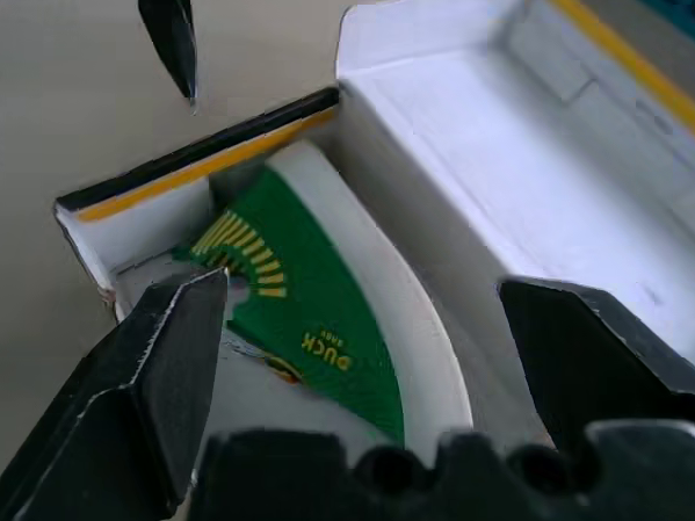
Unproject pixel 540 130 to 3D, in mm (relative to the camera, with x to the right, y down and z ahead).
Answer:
(97, -65, 232)

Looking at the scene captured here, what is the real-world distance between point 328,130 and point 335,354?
0.356 ft

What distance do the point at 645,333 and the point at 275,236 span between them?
5.47 inches

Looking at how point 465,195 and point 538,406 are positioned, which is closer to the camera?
point 538,406

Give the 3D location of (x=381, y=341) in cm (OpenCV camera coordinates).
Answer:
(1.2, 2.9, 16.3)

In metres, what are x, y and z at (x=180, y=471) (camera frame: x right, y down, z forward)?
(-0.025, 0.032, 0.067)

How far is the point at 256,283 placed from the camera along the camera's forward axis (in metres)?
0.182

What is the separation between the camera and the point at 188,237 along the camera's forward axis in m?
0.206

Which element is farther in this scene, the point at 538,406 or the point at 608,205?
the point at 608,205

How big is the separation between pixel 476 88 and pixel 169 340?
21.6cm

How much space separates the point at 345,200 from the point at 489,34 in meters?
0.138

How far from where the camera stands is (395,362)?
0.526 ft

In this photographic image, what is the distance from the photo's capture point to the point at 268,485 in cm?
4.7

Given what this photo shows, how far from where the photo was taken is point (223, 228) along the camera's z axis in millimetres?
191

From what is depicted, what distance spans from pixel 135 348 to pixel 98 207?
0.124 m

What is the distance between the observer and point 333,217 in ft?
0.598

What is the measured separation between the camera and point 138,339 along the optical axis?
0.209 ft

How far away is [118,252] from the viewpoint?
0.188 metres

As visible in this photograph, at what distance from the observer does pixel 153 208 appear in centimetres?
18.3

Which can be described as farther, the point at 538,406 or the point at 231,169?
the point at 231,169

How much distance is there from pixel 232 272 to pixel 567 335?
0.447ft
